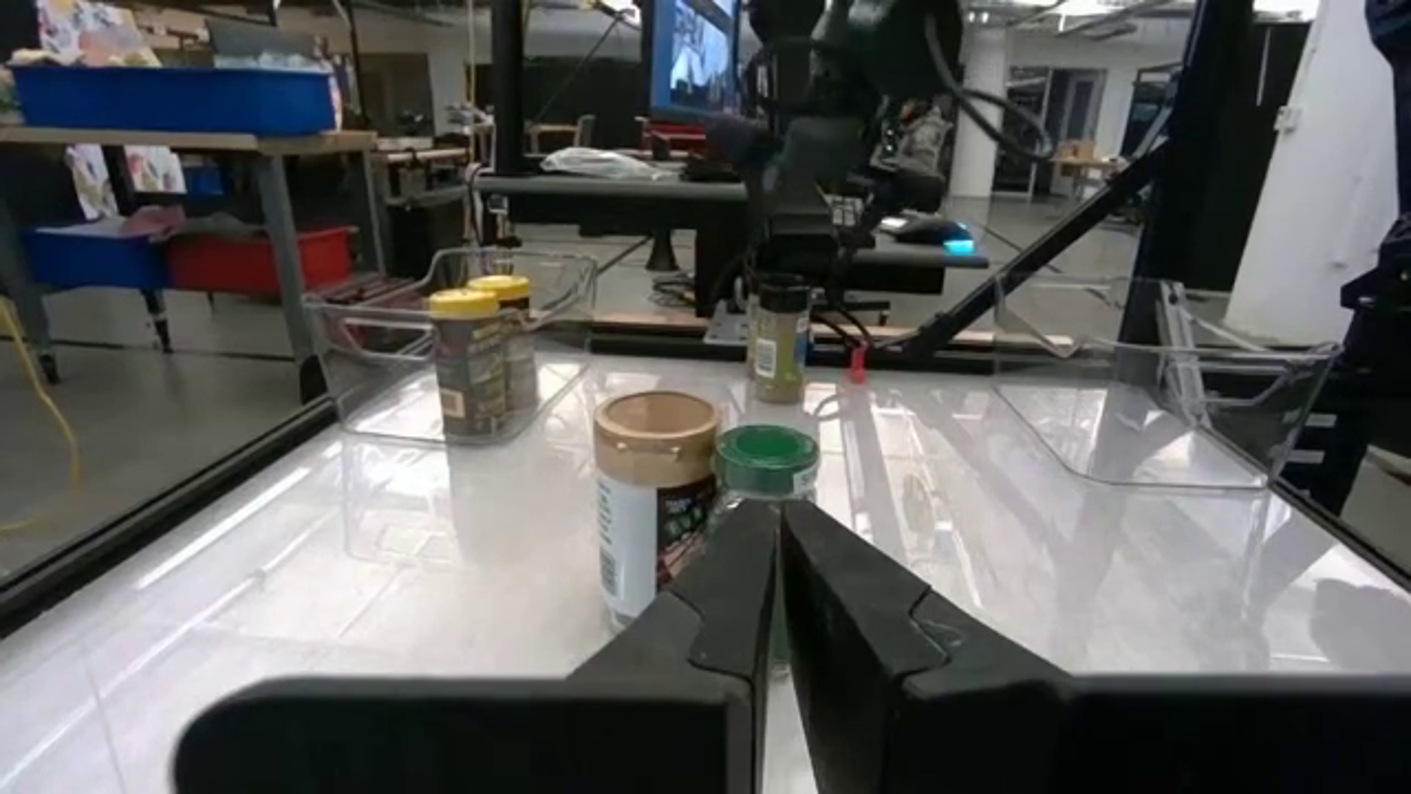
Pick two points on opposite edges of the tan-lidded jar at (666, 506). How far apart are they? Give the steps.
True size ~ 5.0 cm
Edge pixels: (598, 510), (710, 504)
Size in the image = sqrt((710 - 598)**2 + (510 - 504)**2) = 112 px
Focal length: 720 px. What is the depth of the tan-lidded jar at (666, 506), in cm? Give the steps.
Depth = focal length * true size / size in the image = 720 * 5.0 / 112 = 32.1 cm
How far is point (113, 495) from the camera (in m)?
2.18
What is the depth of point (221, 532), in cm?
44.0
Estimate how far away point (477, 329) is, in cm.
52.7
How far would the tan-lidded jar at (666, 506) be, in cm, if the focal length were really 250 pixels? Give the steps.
Depth = focal length * true size / size in the image = 250 * 5.0 / 112 = 11.2 cm
